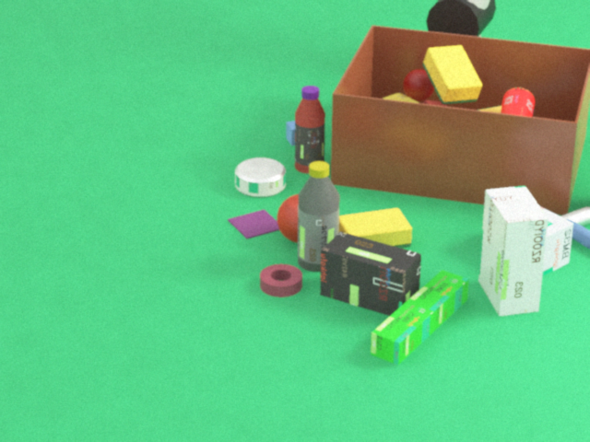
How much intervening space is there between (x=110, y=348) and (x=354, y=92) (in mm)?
738

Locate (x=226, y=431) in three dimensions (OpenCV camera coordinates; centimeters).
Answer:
(-9.1, 27.8, 203.1)

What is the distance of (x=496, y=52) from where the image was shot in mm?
2741

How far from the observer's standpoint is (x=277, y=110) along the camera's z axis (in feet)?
9.40

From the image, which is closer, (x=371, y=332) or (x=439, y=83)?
(x=371, y=332)

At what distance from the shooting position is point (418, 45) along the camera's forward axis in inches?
109.22

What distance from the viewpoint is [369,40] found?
2.75m

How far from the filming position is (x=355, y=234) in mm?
2404

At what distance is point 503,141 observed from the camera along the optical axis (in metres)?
2.49

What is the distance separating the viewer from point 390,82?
9.267ft

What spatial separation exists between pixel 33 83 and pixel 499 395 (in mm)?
1264

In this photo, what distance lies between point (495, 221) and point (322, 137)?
0.48 meters

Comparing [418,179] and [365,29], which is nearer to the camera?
[418,179]

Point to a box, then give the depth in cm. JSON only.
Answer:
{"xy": [369, 273], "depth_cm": 225.2}

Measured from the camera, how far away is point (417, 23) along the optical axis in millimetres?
3225

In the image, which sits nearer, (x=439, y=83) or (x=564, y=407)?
(x=564, y=407)

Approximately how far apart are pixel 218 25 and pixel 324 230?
99.1cm

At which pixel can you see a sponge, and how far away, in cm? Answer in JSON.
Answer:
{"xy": [452, 75], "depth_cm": 262.7}

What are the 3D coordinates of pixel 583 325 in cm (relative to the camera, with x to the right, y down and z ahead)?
(42.1, 15.3, 225.2)
